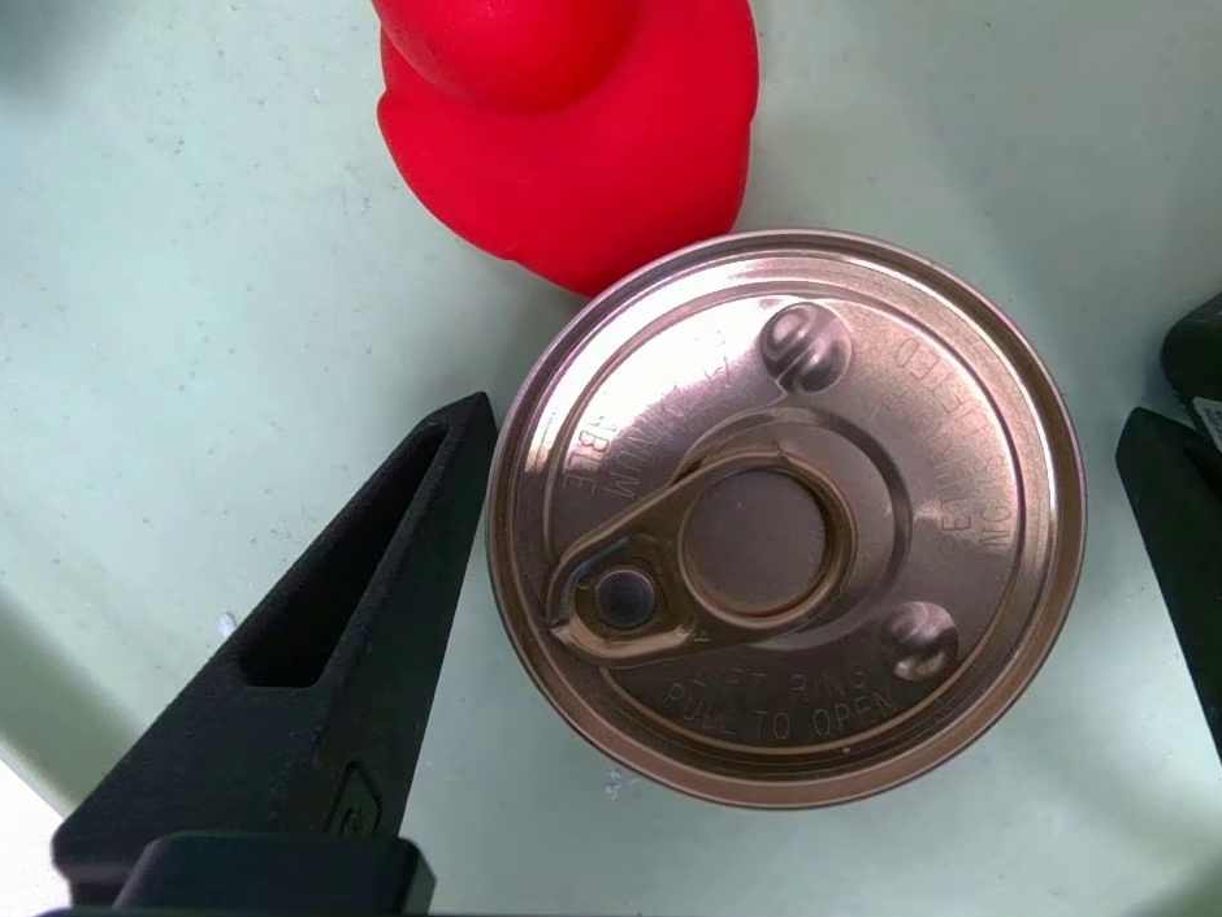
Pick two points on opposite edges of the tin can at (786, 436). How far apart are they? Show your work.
Real size ≈ 6.4 cm
Edges: (786, 230), (786, 807)
Apparent size = 807 - 230 = 577 px
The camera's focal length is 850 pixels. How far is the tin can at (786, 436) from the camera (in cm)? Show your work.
Depth = focal length · real size / apparent size = 850 · 6.4 / 577 = 9.4 cm
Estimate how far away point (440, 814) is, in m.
0.13
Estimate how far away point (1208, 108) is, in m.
0.11
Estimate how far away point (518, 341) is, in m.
0.11
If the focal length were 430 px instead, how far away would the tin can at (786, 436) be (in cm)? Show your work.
Depth = focal length · real size / apparent size = 430 · 6.4 / 577 = 4.8 cm
